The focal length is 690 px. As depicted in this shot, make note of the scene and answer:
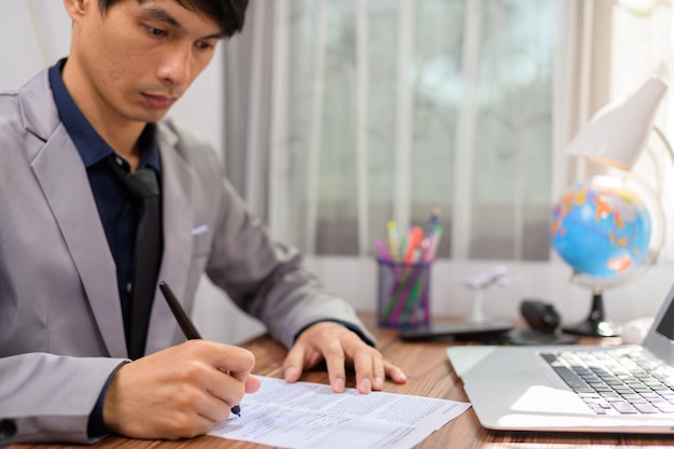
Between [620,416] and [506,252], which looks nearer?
[620,416]

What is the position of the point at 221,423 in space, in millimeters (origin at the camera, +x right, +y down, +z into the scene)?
(-119, 205, 715)

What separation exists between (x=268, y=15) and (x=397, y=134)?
42 centimetres

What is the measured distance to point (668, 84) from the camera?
1233mm

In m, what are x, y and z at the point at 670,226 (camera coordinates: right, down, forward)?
(0.66, 0.00, 1.38)

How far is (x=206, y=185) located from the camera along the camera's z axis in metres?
1.23

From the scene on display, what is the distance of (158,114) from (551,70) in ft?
2.84

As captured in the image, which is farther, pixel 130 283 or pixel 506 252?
pixel 506 252

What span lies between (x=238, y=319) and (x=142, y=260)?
0.65 m

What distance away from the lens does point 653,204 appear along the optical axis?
134 centimetres

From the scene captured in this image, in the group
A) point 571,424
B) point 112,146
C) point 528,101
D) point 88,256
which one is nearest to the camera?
point 571,424

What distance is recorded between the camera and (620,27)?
4.59ft

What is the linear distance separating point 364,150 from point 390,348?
1.85 ft

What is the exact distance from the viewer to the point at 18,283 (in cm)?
86

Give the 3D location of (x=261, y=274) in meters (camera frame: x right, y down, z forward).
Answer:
(-0.14, 0.09, 1.27)

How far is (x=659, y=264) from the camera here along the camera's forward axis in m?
1.40

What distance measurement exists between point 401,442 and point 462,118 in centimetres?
98

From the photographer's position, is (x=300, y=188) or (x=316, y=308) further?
(x=300, y=188)

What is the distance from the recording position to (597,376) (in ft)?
2.75

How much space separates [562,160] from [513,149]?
11cm

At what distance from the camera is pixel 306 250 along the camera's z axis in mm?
1612

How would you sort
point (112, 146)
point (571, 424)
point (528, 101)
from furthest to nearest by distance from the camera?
point (528, 101), point (112, 146), point (571, 424)

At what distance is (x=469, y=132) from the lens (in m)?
1.51
